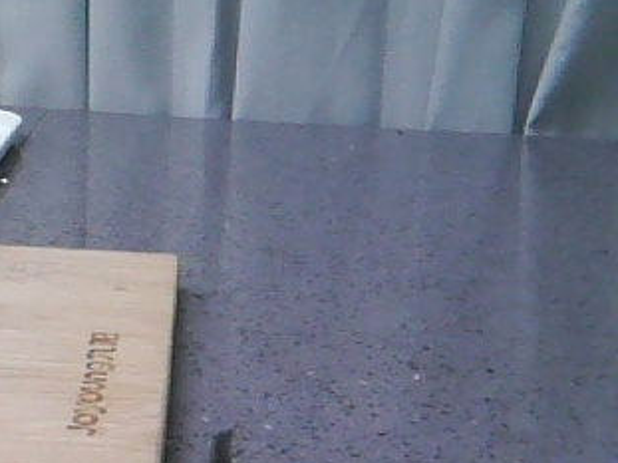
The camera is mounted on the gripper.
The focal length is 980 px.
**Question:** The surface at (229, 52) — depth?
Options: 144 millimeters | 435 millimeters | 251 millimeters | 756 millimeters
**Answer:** 756 millimeters

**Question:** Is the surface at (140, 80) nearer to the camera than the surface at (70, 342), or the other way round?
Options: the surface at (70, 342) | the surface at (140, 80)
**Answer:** the surface at (70, 342)

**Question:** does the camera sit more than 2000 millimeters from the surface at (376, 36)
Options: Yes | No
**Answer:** No

